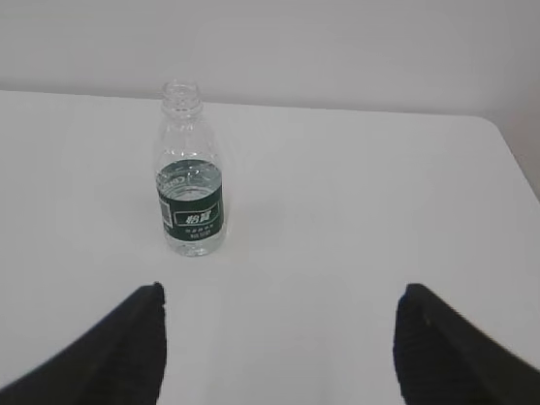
Which way should the end effector shift to line up with the bottle, left or right?
(A) right
(B) left
(B)
